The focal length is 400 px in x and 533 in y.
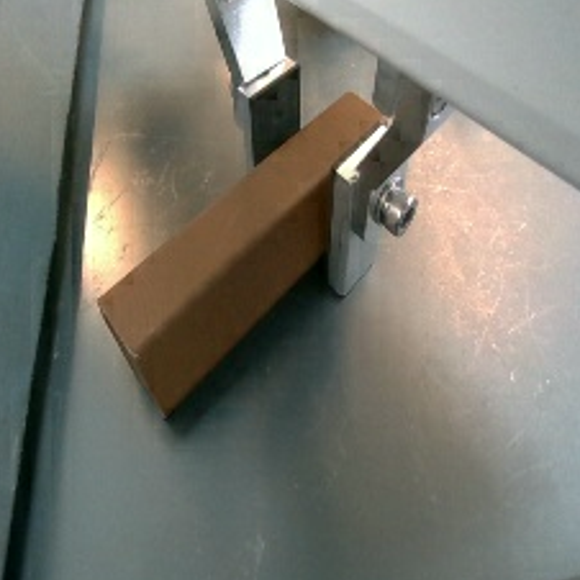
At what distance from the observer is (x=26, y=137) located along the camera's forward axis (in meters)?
0.154

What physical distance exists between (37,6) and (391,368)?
0.205 m

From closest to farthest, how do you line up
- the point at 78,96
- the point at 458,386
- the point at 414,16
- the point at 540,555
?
the point at 414,16, the point at 540,555, the point at 458,386, the point at 78,96

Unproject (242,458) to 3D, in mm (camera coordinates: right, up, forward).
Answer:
(-14, -36, 114)

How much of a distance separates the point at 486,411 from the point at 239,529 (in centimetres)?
7.7

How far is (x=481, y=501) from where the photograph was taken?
0.108 meters

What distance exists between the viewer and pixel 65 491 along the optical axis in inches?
4.35

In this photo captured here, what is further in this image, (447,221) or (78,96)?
(78,96)

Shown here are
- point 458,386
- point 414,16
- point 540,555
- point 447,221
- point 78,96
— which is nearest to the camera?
point 414,16

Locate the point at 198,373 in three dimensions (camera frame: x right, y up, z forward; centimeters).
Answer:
(-2.7, -1.9, 12.0)

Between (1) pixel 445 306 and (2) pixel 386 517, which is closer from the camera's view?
(2) pixel 386 517

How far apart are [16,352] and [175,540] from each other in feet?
0.204

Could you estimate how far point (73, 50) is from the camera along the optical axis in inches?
7.54

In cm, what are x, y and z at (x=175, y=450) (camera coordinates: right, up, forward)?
(-3.3, -3.5, 11.6)

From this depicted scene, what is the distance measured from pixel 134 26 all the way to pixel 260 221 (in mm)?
159

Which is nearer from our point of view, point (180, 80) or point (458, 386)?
point (458, 386)

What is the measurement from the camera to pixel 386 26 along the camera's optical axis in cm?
7.5

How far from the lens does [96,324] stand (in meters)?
0.136

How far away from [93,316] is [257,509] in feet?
0.250

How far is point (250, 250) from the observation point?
0.397 feet

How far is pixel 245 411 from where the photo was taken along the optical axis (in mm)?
121

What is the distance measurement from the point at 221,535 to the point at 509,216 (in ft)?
0.446

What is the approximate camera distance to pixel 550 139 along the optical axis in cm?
6.1
